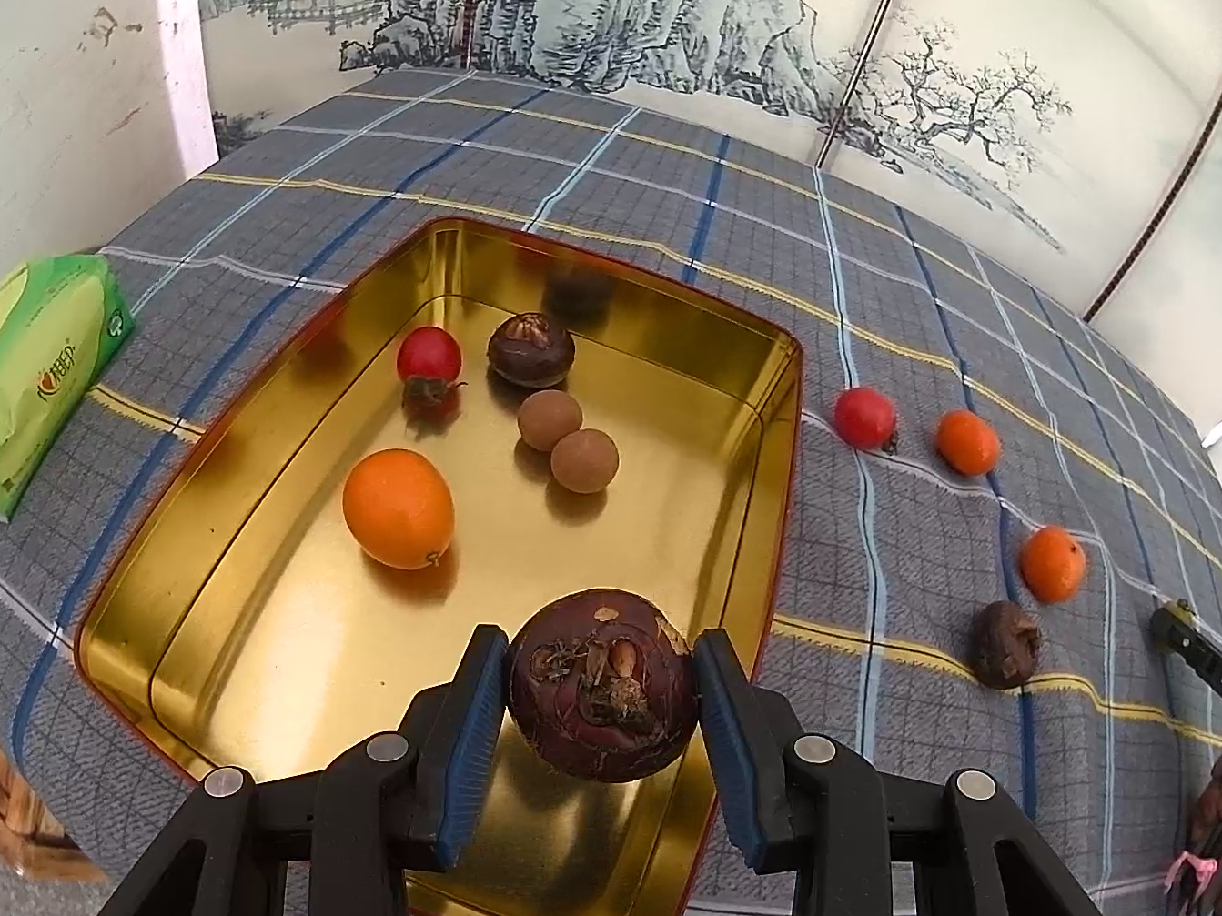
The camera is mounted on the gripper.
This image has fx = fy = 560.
i wonder if the dark wrinkled fruit @ (598, 669) is wider than 1.5 centimeters
Yes or no? Yes
Tell me the distance between the camera and the dark wrinkled fruit @ (598, 669). 10.0 centimeters
Is it the dark brown fruit @ (1003, 633) or the orange @ (396, 493) that's farther from the camera? The dark brown fruit
If I drew a straight line from the dark wrinkled fruit @ (598, 669) to the gold tin tray @ (244, 633), how long would it be? 13.7 centimeters
How long would a straight line from the orange @ (396, 493) to the dark brown fruit @ (1003, 633) be? 24.5 centimeters
